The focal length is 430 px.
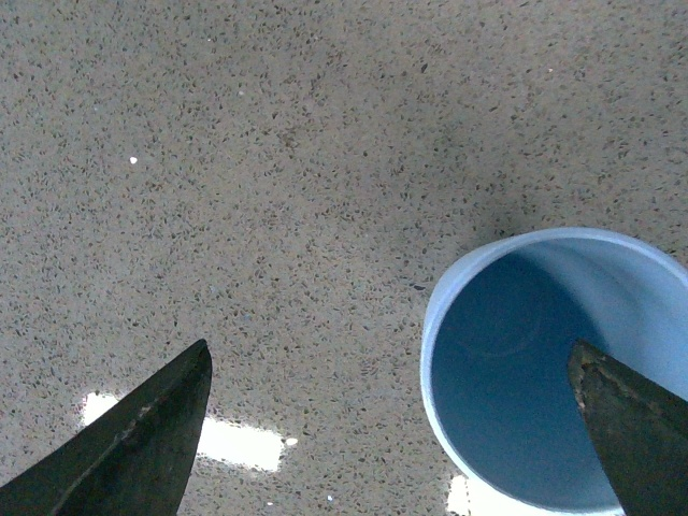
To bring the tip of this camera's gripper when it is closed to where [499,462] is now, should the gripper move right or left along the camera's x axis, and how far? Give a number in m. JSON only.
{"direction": "right", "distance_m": 0.037}

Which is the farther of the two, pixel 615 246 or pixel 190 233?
pixel 190 233

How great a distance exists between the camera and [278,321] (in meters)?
0.228

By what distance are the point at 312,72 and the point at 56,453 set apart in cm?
20.5

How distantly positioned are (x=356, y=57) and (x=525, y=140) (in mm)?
95

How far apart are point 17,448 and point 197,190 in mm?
186

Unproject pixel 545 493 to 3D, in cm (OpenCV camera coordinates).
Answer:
(5.5, 6.2, 11.5)

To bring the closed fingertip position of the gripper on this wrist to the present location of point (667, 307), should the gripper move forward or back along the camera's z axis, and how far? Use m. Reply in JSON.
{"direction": "forward", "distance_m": 0.020}

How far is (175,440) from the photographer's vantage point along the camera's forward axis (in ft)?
0.270

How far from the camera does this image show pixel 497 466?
4.83 inches

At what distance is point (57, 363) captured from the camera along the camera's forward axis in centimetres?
24.4

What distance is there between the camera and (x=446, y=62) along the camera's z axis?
215mm

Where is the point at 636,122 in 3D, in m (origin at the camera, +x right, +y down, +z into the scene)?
(0.141, -0.069, 0.204)

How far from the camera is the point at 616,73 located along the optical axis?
0.673ft

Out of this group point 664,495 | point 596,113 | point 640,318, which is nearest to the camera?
point 664,495

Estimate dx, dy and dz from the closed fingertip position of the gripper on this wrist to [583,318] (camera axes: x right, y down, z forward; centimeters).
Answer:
(9.2, 0.2, 7.8)

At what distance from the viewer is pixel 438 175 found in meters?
0.216

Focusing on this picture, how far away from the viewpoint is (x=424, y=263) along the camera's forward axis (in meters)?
0.219

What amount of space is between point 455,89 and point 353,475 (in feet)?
0.678

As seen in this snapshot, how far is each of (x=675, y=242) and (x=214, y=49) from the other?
25.2 centimetres

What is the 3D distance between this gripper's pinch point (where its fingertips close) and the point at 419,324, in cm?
12.2

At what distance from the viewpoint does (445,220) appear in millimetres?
217

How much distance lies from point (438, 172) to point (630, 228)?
0.096m

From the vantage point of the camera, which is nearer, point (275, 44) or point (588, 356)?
point (588, 356)

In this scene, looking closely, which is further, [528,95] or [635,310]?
[528,95]

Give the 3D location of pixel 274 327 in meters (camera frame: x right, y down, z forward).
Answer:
(-0.037, 0.033, 0.228)

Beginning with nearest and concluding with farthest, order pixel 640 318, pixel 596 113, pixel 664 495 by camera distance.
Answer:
pixel 664 495, pixel 640 318, pixel 596 113
